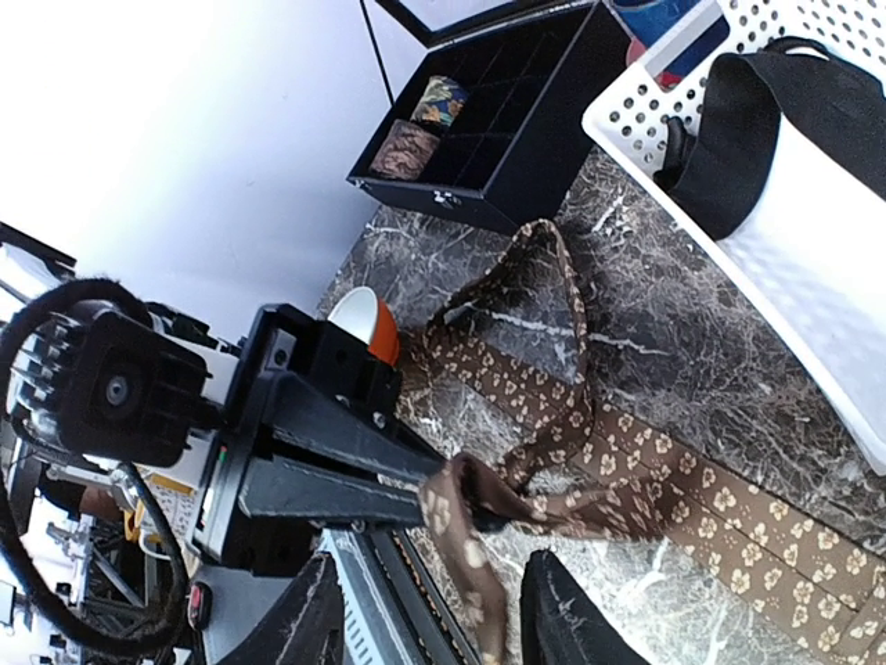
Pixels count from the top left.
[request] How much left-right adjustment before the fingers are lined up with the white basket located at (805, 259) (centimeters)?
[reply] Right: 22.2 centimeters
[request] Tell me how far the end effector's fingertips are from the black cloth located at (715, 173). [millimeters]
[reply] 293 millimeters
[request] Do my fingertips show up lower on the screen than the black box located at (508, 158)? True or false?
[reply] True
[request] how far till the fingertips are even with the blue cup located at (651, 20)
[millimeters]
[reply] 293 millimeters
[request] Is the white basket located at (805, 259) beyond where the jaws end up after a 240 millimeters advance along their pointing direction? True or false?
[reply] False
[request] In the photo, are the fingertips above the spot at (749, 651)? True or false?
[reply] True
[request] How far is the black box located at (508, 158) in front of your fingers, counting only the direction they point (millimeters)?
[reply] 327 millimeters
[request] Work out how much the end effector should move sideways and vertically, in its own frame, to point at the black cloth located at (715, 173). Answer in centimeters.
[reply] Right: 18.4 centimeters, up: 6.9 centimeters
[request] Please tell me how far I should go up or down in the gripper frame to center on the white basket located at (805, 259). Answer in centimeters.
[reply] Up: 3.3 centimeters
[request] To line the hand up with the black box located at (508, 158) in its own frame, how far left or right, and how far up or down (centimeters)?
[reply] Right: 6.2 centimeters, up: 5.8 centimeters
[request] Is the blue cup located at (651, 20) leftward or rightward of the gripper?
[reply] Right
